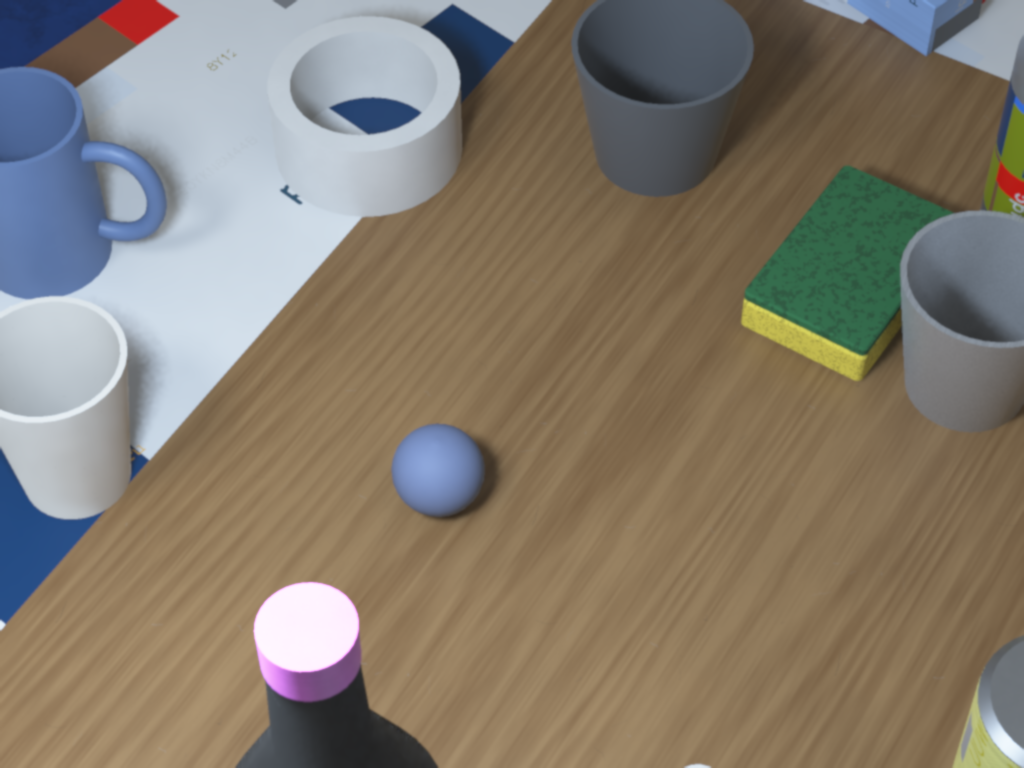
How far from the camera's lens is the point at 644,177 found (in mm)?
1146

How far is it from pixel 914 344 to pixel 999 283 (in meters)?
0.066

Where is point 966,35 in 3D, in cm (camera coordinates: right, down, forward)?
(25.1, -19.3, 123.5)

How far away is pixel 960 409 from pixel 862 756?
0.183m

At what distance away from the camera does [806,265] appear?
3.597ft

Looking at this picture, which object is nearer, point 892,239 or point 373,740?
point 373,740

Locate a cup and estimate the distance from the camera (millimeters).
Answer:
[661,72], 1180 millimeters

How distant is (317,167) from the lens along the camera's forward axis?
3.717 feet

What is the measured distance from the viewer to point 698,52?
1.164m

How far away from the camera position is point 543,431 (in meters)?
1.067

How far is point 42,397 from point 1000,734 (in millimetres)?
470

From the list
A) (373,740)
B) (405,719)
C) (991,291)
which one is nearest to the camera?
(373,740)

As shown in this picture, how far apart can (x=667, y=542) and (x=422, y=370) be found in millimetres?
154

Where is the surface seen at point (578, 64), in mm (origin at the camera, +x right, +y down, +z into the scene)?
(33, -159, 1111)

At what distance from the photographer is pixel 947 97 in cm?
120.5

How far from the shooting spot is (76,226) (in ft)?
3.590

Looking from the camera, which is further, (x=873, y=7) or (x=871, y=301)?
(x=873, y=7)

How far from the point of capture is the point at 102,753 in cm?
96.2
